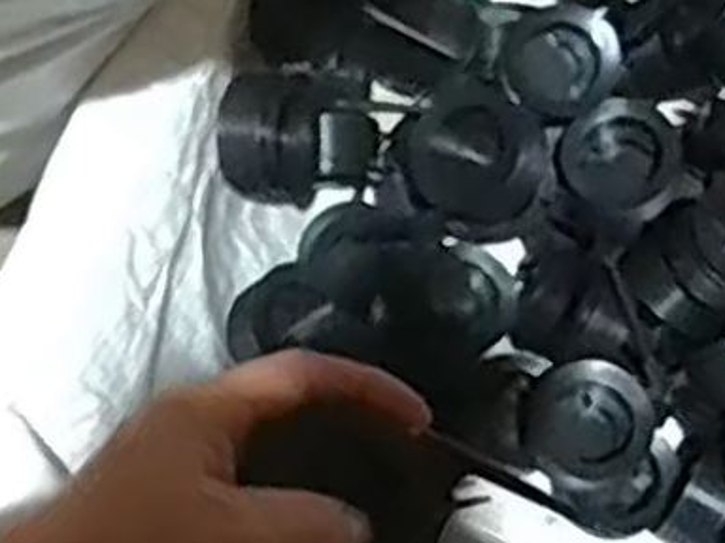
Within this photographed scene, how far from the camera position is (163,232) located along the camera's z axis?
0.555 metres

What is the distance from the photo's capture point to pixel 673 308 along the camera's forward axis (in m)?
0.648

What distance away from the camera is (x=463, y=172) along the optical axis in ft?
2.123

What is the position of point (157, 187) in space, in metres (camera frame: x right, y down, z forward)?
(-0.088, -0.036, 0.549)

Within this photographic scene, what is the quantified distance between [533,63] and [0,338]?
32.5 cm

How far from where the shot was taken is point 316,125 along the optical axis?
2.092 feet

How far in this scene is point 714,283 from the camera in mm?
632

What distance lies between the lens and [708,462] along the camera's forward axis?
0.642 metres

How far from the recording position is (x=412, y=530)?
2.040ft

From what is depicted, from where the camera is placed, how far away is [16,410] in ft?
1.647

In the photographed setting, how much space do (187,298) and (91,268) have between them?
62 millimetres

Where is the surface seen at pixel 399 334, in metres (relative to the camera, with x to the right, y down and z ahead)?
(0.017, 0.029, 0.606)

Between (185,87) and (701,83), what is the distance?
299 mm

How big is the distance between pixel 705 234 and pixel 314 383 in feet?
1.089

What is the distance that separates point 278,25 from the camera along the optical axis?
63.9 centimetres

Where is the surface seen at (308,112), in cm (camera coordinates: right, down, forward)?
(-2.7, -7.9, 63.6)
